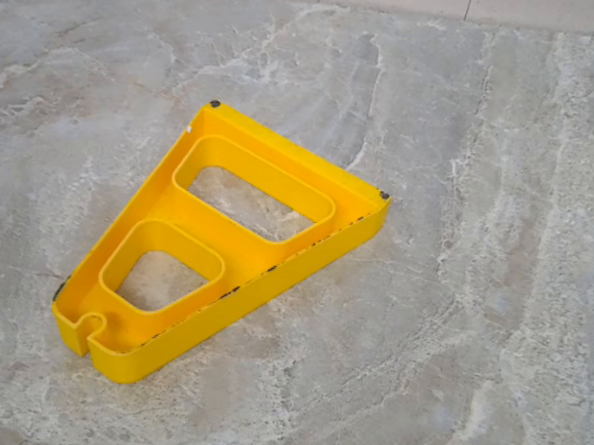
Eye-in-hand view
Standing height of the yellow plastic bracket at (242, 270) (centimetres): 2
